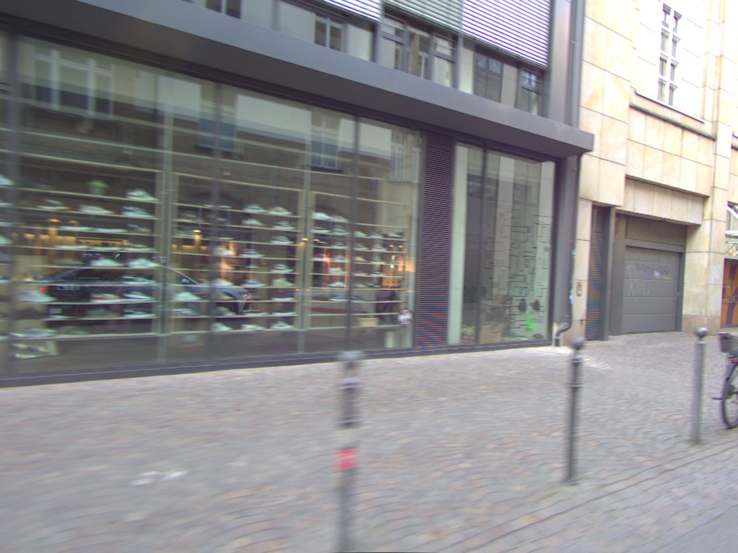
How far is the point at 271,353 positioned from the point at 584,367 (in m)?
4.98

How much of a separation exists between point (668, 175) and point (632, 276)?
2719 millimetres

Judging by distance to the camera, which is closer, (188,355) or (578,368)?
(188,355)

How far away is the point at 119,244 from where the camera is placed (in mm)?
5558

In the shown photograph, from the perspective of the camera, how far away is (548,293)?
9.45 meters

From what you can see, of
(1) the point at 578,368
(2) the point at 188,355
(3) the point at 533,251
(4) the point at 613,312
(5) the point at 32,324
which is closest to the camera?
(5) the point at 32,324

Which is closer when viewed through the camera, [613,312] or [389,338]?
[389,338]

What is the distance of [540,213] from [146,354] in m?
7.87

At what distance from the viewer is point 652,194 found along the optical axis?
11699mm

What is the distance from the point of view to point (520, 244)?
10.2 meters

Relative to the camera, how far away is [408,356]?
295 inches

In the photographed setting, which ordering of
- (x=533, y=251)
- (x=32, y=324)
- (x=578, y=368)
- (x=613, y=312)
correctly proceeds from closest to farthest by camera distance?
(x=32, y=324) < (x=578, y=368) < (x=533, y=251) < (x=613, y=312)

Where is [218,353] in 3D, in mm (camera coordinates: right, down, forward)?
(-2106, 1036, 6450)

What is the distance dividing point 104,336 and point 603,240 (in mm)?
10236

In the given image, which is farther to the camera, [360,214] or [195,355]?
[360,214]

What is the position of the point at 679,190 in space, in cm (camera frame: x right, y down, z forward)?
(868, -232, 1237)

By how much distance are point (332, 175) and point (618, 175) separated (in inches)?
279

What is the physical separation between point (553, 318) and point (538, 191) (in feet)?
8.81

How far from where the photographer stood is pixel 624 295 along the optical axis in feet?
39.7

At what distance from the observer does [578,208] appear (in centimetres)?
977

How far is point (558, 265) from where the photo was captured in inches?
367

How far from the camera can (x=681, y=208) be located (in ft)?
40.8

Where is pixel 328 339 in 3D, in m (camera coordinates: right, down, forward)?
(-0.75, 1.14, 8.56)
